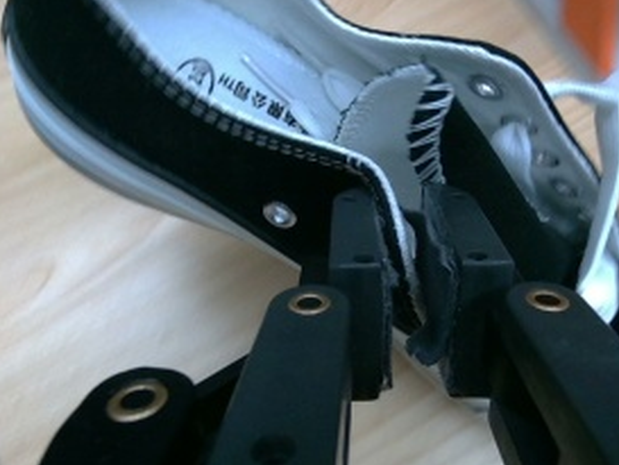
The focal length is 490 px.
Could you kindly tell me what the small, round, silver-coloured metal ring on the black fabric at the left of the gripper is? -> It is a metal eyelet on the side of the shoe.
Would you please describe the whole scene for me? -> A black gripper with brass-coloured pivots reaches in from the bottom of the view toward a black canvas shoe with a pale lining and white stitching. The shoe rests on a light wood-grain surface, and some printed characters are visible on its insole. A blurry orange and grey item appears in the top right corner.
What's the distance between the spot at pixel x=368, y=225 and the sneaker at pixel x=168, y=128? Use centimeters. -> 4.5 centimetres
camera to the spot at pixel x=66, y=305 distance pls
Use centimeters. -> 21.4 centimetres
how far the spot at pixel x=588, y=132 from the spot at pixel x=400, y=379
Use centimeters. -> 15.3 centimetres
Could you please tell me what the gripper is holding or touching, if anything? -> The gripper's jaws are around the edge of a black and white shoe.
